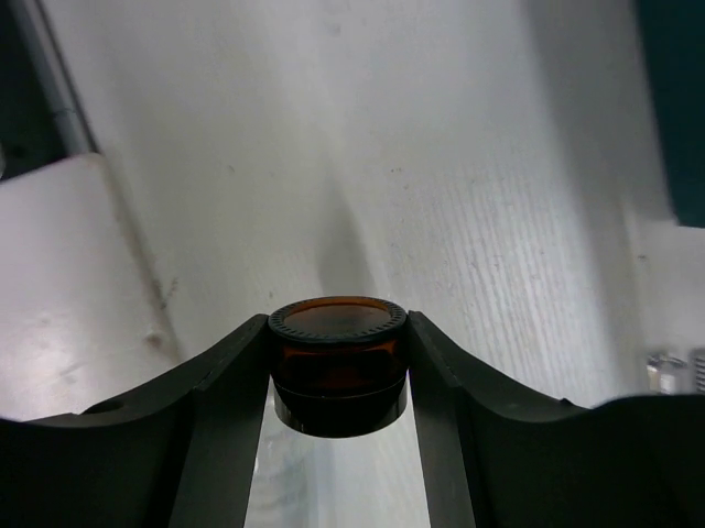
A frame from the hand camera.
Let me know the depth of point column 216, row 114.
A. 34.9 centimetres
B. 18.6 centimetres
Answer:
B. 18.6 centimetres
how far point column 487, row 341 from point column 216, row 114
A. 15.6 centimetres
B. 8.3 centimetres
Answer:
A. 15.6 centimetres
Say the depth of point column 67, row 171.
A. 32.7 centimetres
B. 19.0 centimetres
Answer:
B. 19.0 centimetres
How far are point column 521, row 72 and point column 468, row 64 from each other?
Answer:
2.2 centimetres
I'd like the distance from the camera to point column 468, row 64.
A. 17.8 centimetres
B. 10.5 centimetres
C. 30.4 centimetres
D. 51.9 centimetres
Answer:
A. 17.8 centimetres
